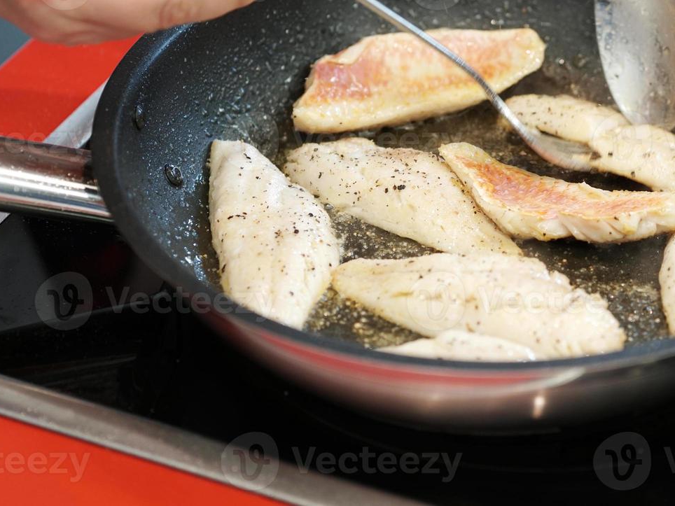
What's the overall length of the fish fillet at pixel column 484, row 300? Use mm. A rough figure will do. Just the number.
100
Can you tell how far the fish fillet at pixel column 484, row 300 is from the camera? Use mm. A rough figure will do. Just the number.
521
